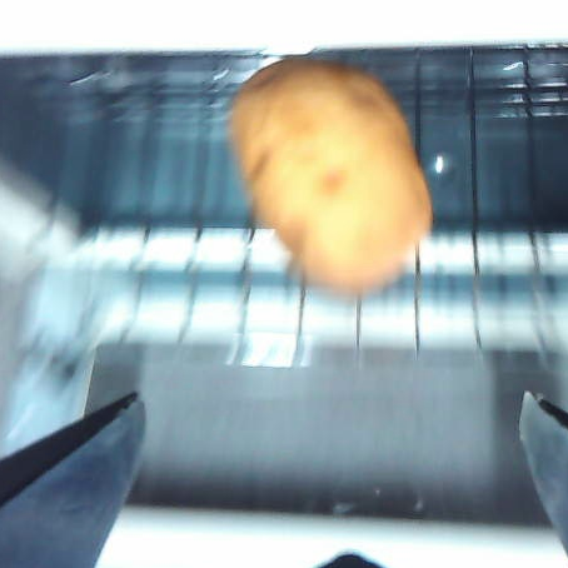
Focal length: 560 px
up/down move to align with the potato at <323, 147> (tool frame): up by 5.3 cm
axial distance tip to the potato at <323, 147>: 6.9 cm
